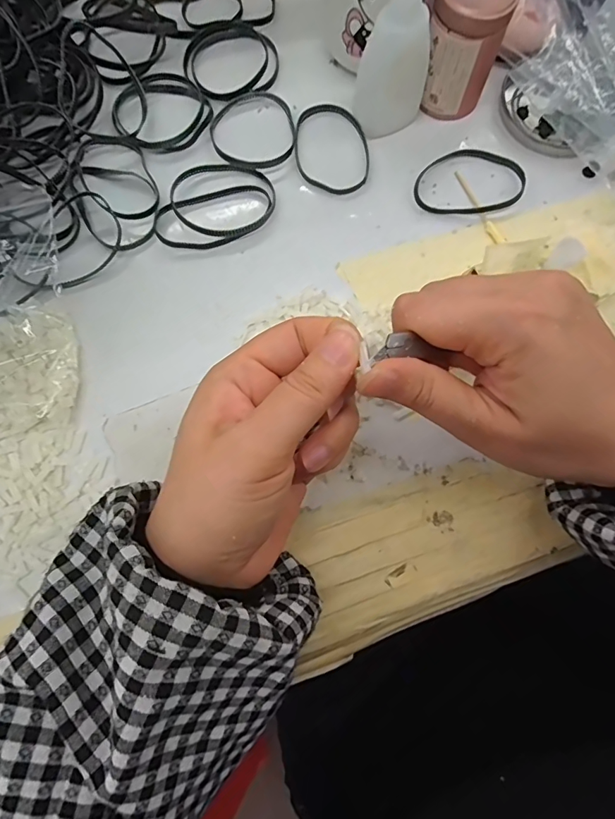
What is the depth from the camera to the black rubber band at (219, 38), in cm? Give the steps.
Opposite edges: (182, 62), (278, 62)
Physical size across the view: about 6.6 cm
Size in pixels = 278 - 182 = 96 px
Focal length: about 450 px
Distance from the camera = focal length * physical size / size in pixels = 450 * 6.6 / 96 = 30.9 cm
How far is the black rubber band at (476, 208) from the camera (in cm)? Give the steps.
Opposite edges: (413, 185), (526, 184)
Physical size across the view: about 7.2 cm
Size in pixels = sqrt((526 - 413)^2 + (185 - 184)^2) = 113 px
Distance from the camera = focal length * physical size / size in pixels = 450 * 7.2 / 113 = 28.7 cm
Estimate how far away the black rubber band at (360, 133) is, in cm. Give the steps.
Opposite edges: (332, 104), (332, 194)
Physical size across the view: about 5.9 cm
Size in pixels = 194 - 104 = 90 px
Distance from the camera = focal length * physical size / size in pixels = 450 * 5.9 / 90 = 29.5 cm
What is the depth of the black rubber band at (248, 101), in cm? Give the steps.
Opposite edges: (209, 130), (295, 130)
Physical size across the view: about 5.7 cm
Size in pixels = 295 - 209 = 86 px
Distance from the camera = focal length * physical size / size in pixels = 450 * 5.7 / 86 = 29.8 cm
